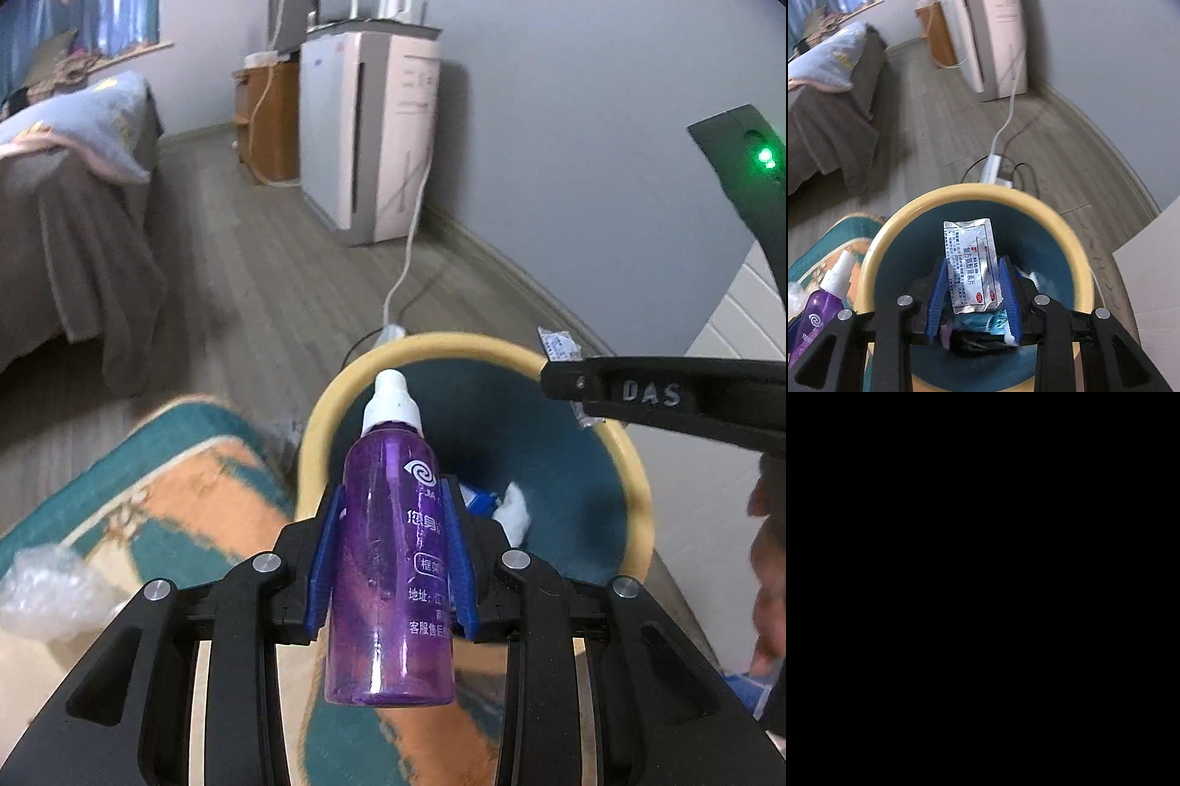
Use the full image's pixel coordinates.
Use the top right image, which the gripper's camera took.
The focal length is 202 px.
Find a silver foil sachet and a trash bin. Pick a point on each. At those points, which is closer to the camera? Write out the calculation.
Silver foil sachet: at (971, 262), depth ≈ 11.5 cm
Trash bin: at (1080, 262), depth ≈ 18.7 cm
Compare the depths: 11.5 < 18.7
Answer: silver foil sachet
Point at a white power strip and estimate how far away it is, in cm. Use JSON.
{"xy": [992, 168], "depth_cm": 50.6}
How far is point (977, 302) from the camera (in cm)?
10.8
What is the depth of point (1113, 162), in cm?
48.9
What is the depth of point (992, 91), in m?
0.746
